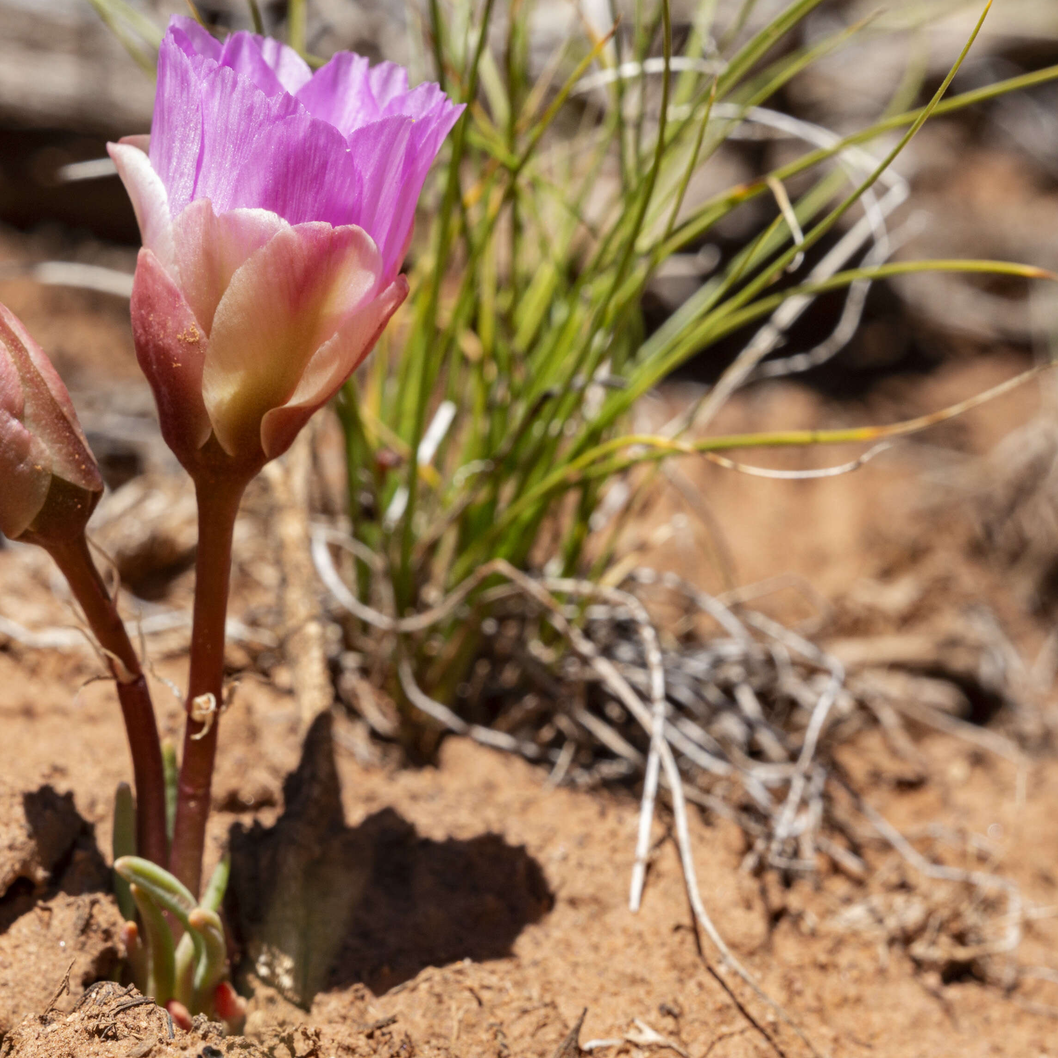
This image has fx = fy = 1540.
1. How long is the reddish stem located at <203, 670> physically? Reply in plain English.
I'd say 2.9 centimeters.
